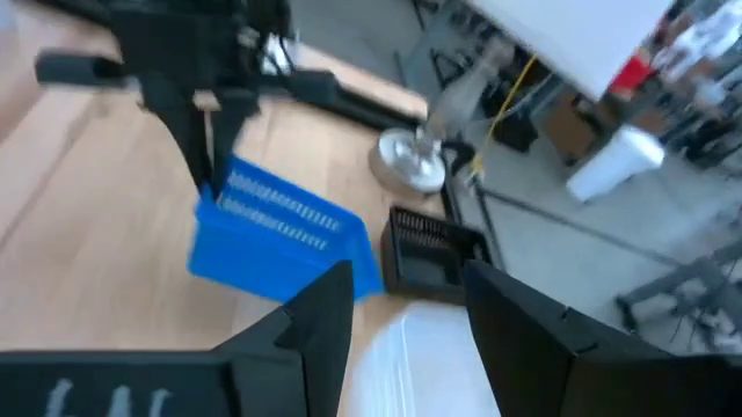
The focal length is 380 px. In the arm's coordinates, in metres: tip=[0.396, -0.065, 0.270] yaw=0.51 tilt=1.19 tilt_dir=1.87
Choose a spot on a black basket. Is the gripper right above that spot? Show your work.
Black basket: at (429, 244)
Where the gripper would land: below the picture
Offset right in the picture ≈ 0.209 m
Offset up in the picture ≈ 0.275 m
Picture right, in the arm's axes = (cos(yaw), sin(yaw)) = (cos(0.51), sin(0.51)) = (0.873, 0.488)
Picture up, in the arm's axes = (-sin(yaw), cos(yaw)) = (-0.488, 0.873)
Move = offset right × picture right + offset up × picture up = 0.209 × (0.873, 0.488) + 0.275 × (-0.488, 0.873) = (0.048, 0.342) m
Goal = tip + move = (0.396, -0.065) + (0.048, 0.342) = (0.444, 0.277) m
Distance to move = √(0.048² + 0.342²) = 0.345 m
Lined up (within 0.02 m)? 0.345 ≥ 0.02, so no
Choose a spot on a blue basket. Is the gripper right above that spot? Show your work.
Blue basket: at (307, 235)
Where the gripper would land: below the picture
Offset right in the picture ≈ 0.021 m
Offset up in the picture ≈ 0.181 m
Picture right, in the arm's axes = (cos(yaw), sin(yaw)) = (cos(0.51), sin(0.51)) = (0.873, 0.488)
Picture up, in the arm's axes = (-sin(yaw), cos(yaw)) = (-0.488, 0.873)
Move = offset right × picture right + offset up × picture up = 0.021 × (0.873, 0.488) + 0.181 × (-0.488, 0.873) = (-0.070, 0.168) m
Goal = tip + move = (0.396, -0.065) + (-0.070, 0.168) = (0.326, 0.103) m
Distance to move = √((-0.070)² + 0.168²) = 0.182 m
Lined up (within 0.02 m)? 0.182 ≥ 0.02, so no
